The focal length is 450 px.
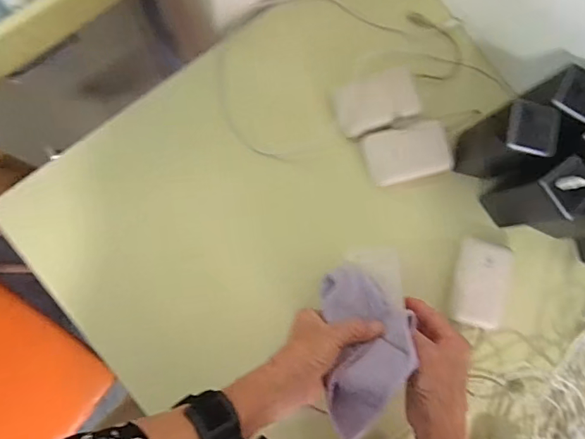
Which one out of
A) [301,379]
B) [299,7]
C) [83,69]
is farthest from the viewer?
[83,69]

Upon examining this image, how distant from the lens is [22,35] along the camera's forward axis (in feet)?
1.597

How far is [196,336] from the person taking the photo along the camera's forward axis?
0.543 m

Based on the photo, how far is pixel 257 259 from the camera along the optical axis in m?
0.552

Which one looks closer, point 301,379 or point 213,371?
point 301,379

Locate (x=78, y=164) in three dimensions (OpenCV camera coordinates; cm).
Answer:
(-24.3, -6.3, 51.7)

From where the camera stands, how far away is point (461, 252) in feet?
1.789

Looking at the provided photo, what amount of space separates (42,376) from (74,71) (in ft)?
1.899

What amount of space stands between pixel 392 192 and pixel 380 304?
14.9cm

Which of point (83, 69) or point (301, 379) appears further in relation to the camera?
point (83, 69)

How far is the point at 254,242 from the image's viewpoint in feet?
1.813

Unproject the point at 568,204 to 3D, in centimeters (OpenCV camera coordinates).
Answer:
(27.0, -1.5, 44.1)

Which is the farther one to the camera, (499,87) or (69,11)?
(499,87)

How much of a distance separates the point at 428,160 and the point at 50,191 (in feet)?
1.445

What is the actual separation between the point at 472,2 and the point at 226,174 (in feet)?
1.234

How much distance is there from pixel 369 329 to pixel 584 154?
0.283m

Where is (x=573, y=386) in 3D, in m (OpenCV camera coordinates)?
(0.321, 0.191, 0.515)

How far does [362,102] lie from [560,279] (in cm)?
33.3

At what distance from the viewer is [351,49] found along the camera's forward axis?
0.554m

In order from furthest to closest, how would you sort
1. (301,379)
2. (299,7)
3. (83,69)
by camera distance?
(83,69), (299,7), (301,379)

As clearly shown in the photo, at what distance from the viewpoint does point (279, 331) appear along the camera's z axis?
1.783ft

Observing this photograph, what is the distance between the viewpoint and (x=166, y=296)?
1.777 ft

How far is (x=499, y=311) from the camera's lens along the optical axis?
0.539m
